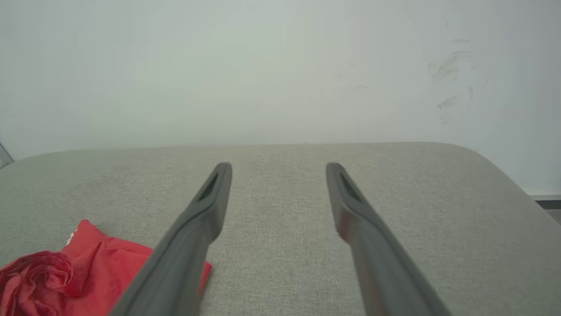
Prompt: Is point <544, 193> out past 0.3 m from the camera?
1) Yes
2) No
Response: 1

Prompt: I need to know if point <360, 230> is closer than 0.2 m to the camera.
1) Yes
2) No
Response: 1

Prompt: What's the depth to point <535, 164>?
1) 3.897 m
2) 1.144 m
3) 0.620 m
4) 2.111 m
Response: 3

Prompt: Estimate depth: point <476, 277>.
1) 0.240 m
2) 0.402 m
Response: 1

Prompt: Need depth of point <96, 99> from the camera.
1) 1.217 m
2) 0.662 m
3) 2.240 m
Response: 2

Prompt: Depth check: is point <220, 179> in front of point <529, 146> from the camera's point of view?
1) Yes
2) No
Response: 1

